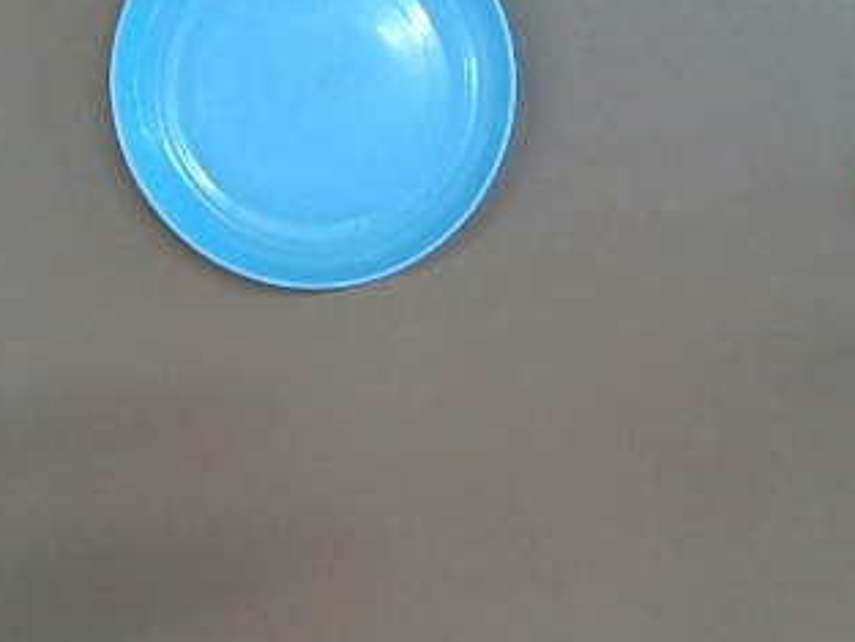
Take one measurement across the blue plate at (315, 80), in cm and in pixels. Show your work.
Physical span ~ 19.8 cm
Edges: (110, 83), (514, 83)
Apparent span = 514 - 110 = 404 px
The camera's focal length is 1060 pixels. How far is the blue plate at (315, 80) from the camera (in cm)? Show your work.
Distance = focal length * physical span / apparent span = 1060 * 19.8 / 404 = 52.0 cm
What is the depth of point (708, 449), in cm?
57.6
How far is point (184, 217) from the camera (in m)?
0.533
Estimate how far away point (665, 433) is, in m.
0.574
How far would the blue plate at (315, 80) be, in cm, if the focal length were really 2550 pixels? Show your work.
Distance = focal length * physical span / apparent span = 2550 * 19.8 / 404 = 125.0 cm
